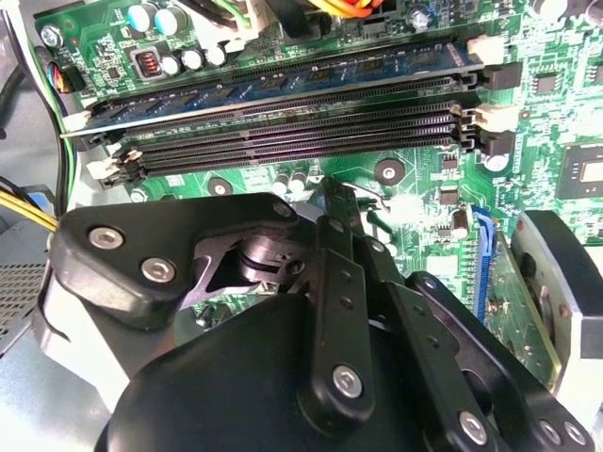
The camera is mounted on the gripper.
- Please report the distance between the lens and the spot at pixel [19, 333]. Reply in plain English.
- From the viewpoint of this photo, the spot at pixel [19, 333] is 13.8 centimetres away.
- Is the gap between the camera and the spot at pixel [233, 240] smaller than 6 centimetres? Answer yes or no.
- no
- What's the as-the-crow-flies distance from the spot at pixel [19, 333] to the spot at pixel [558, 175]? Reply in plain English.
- The spot at pixel [19, 333] and the spot at pixel [558, 175] sit about 20.9 centimetres from each other.
